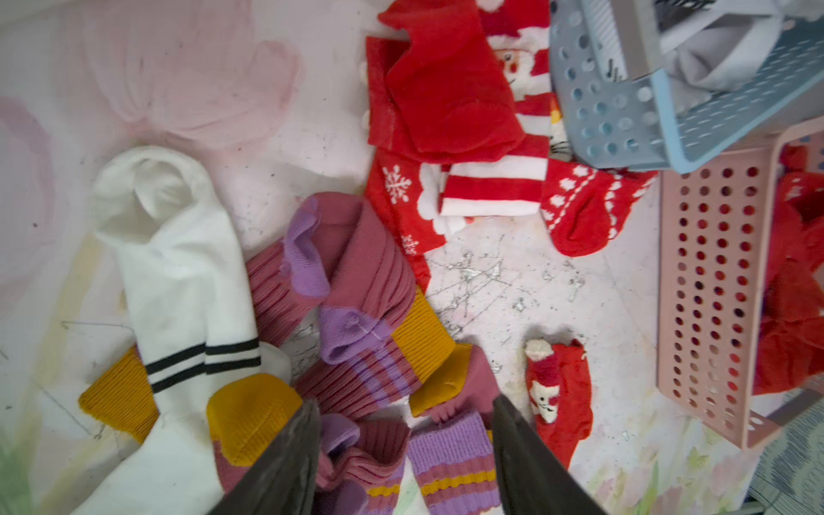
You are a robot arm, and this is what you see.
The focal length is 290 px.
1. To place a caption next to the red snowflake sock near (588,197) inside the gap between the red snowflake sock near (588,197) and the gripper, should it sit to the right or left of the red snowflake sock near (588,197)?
left
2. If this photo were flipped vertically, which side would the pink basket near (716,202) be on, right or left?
right
